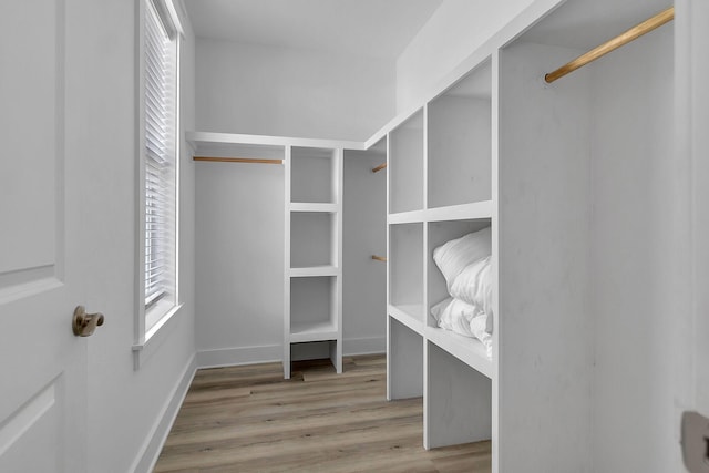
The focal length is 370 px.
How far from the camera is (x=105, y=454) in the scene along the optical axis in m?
1.14

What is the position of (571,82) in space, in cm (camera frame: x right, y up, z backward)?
(75, 54, -130)

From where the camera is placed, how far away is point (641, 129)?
1.18 m

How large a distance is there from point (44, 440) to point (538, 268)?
137 cm

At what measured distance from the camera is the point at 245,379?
8.44 feet

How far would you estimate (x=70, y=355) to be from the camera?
0.83m

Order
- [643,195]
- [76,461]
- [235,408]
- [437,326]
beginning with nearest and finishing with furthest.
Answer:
[76,461], [643,195], [437,326], [235,408]

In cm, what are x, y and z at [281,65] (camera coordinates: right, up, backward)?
(-58, 135, -296)

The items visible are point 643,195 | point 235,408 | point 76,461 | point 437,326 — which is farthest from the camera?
point 235,408

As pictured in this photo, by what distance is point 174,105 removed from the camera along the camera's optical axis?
2162mm

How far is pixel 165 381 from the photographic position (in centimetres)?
190

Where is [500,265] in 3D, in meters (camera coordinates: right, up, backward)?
(0.48, -0.10, -1.24)

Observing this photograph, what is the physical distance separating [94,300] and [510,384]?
51.6 inches

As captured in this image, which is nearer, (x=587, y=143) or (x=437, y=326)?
(x=587, y=143)

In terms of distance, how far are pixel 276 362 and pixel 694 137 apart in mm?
2905

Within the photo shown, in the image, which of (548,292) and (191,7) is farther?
(191,7)

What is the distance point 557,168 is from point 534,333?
57 centimetres

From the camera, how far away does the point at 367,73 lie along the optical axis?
123 inches

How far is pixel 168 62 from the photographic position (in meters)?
2.15

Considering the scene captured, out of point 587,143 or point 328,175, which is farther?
point 328,175

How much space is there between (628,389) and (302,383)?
6.02 ft

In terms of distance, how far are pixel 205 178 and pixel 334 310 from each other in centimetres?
137

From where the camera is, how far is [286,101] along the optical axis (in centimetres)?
296
